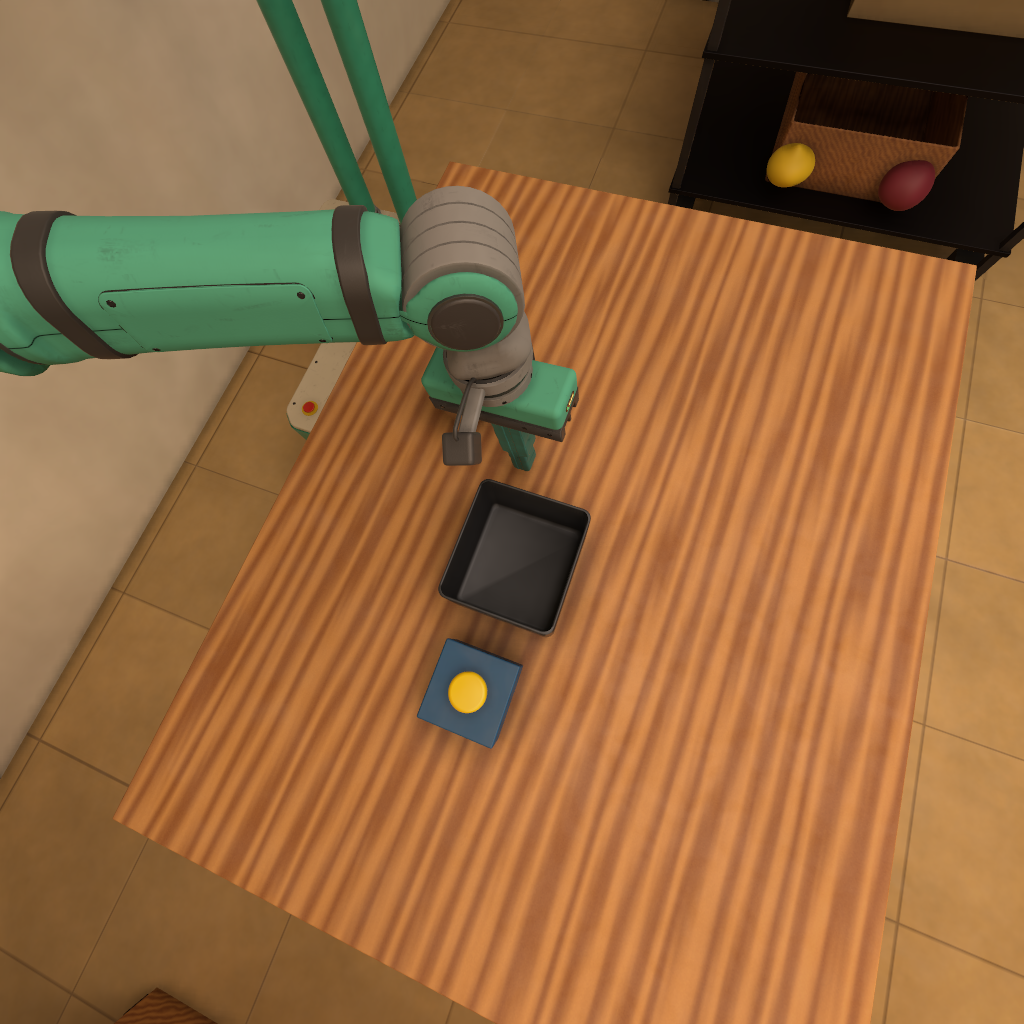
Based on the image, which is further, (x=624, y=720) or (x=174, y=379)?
(x=174, y=379)

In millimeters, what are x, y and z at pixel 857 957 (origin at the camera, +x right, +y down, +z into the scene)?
(306, 395, 421)

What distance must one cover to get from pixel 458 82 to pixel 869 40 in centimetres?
154.8

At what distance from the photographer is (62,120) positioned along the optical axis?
1.041 m

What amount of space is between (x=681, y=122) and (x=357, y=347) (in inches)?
77.27

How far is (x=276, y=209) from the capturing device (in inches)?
64.51

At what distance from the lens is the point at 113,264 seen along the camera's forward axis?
0.811ft

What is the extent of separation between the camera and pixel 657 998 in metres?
0.425

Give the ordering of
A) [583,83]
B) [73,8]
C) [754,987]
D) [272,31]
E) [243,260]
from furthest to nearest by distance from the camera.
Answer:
1. [583,83]
2. [73,8]
3. [272,31]
4. [754,987]
5. [243,260]

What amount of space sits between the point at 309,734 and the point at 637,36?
9.184 ft

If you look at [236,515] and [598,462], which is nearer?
[598,462]

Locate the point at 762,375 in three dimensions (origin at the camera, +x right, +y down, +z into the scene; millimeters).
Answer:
(310, -169, 589)

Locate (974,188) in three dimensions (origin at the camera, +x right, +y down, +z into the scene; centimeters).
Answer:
(141.4, -98.9, 145.2)

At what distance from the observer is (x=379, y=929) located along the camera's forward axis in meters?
0.457

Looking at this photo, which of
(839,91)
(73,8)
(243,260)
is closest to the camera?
(243,260)

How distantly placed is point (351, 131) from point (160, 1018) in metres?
2.778

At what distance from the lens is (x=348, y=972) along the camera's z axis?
115.7cm

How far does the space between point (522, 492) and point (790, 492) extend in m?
0.313

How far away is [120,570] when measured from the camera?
1508mm

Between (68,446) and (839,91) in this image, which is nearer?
(68,446)

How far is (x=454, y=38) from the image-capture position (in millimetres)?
2099

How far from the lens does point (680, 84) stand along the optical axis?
1.906m

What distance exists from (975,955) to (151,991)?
195.0 cm
